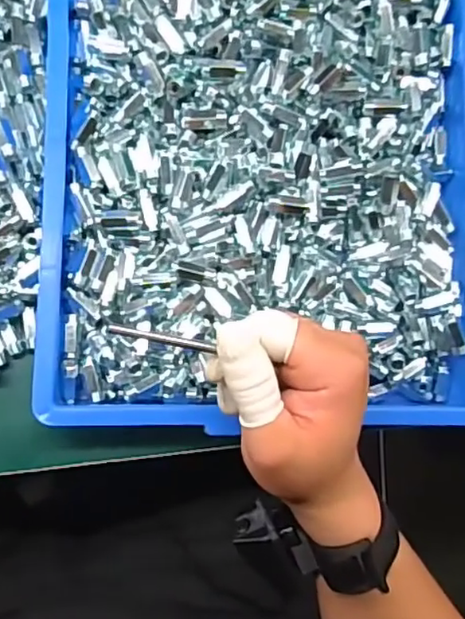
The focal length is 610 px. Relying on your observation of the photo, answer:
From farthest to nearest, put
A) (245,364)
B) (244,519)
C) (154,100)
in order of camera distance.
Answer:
(154,100), (244,519), (245,364)

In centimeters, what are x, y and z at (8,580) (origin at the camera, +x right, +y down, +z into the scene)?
(-18.7, 22.7, 48.2)

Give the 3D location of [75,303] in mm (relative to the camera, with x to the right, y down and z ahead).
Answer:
(-100, -2, 381)

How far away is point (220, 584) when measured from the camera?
48.4 cm

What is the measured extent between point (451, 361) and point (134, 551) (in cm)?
31.0

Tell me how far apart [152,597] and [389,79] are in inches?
16.19

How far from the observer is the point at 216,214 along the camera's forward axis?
1.291 ft

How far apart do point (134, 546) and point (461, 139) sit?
418 millimetres

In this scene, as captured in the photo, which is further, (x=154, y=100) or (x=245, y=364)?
(x=154, y=100)

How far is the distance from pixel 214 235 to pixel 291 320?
0.112 metres

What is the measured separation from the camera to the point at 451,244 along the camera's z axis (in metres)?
0.421

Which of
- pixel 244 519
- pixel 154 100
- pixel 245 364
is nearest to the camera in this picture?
pixel 245 364

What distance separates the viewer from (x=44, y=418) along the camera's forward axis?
1.128 ft

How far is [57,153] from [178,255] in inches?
3.70

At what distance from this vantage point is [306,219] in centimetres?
41.3

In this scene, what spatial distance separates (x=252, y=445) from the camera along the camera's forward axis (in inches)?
11.52

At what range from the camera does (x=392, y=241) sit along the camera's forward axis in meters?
0.426

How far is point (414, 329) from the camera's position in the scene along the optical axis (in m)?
0.412

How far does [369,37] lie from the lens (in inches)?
17.11

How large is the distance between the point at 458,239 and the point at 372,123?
0.317ft

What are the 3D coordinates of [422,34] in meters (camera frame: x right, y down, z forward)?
(0.126, -0.182, 0.439)

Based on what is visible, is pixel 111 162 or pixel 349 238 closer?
pixel 111 162
